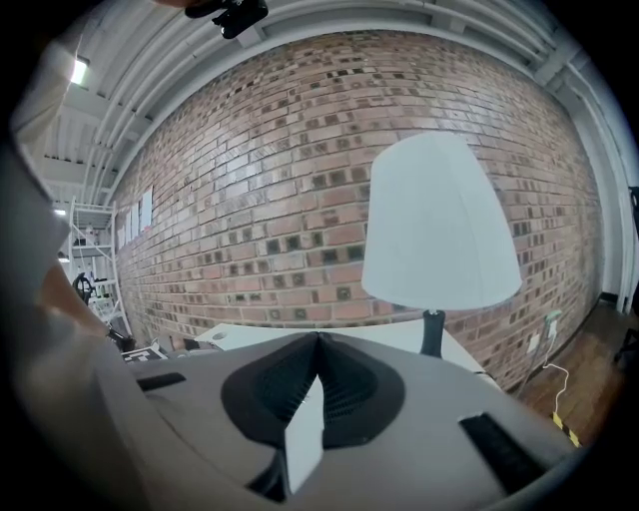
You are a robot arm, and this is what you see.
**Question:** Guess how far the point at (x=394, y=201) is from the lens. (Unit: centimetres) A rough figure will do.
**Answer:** Roughly 14 cm

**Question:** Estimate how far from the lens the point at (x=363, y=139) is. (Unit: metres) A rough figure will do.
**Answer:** Roughly 0.41 m

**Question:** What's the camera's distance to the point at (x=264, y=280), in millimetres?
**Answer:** Roughly 498 mm

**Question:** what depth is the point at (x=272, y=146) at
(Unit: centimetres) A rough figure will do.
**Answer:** Roughly 47 cm

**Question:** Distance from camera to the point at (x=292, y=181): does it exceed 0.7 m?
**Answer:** No

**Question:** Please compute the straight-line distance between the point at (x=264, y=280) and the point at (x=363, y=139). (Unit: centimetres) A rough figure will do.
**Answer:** Roughly 58 cm

